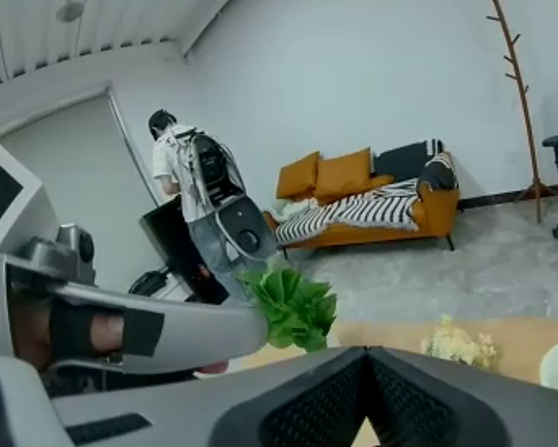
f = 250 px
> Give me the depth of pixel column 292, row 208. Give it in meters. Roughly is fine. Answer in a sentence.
The depth of pixel column 292, row 208 is 2.5 metres.
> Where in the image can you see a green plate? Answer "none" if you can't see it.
none
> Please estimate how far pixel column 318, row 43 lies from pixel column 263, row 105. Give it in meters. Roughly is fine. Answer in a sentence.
The distance of pixel column 318, row 43 from pixel column 263, row 105 is about 0.9 metres.
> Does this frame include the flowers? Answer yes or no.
Yes.
